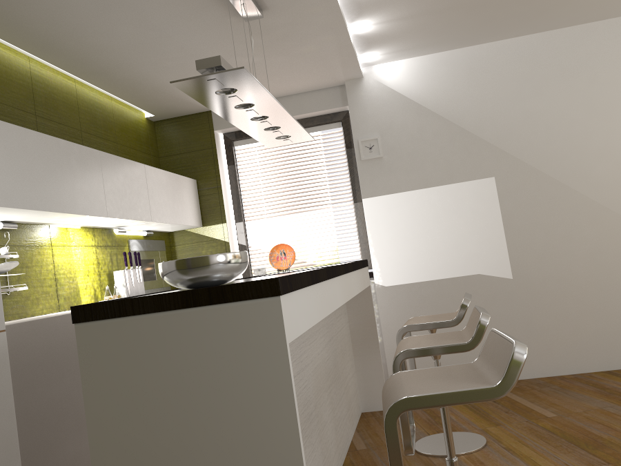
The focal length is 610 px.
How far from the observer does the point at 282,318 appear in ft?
5.76

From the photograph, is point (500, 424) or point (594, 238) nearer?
point (500, 424)

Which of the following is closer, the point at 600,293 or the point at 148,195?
the point at 148,195

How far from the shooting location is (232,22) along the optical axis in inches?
145

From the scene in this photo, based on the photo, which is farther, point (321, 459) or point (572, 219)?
point (572, 219)

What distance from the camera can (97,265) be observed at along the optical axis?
430 centimetres

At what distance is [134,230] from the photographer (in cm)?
494

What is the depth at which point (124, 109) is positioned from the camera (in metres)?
5.09

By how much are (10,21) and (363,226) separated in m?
3.20

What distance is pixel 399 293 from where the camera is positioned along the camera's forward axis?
511 centimetres

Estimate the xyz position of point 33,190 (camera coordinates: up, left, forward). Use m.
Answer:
(0.22, 1.42, 3.14)

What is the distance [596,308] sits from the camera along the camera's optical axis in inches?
190

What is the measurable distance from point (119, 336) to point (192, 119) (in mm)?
4017

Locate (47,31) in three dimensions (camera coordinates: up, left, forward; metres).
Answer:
(1.14, 1.49, 3.45)

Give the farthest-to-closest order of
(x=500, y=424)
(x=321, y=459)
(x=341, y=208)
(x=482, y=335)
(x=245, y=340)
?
1. (x=341, y=208)
2. (x=500, y=424)
3. (x=321, y=459)
4. (x=482, y=335)
5. (x=245, y=340)

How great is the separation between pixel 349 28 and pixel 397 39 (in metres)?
0.52

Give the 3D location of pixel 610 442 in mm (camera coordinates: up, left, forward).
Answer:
(-1109, -1585, 3240)

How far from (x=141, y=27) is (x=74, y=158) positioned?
857 mm

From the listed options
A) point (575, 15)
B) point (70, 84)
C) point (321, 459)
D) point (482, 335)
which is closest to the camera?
point (482, 335)

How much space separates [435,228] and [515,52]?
1.58 meters

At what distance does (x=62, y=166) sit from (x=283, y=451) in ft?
7.78

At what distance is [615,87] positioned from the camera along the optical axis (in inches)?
191

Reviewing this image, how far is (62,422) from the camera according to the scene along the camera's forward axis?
288 cm
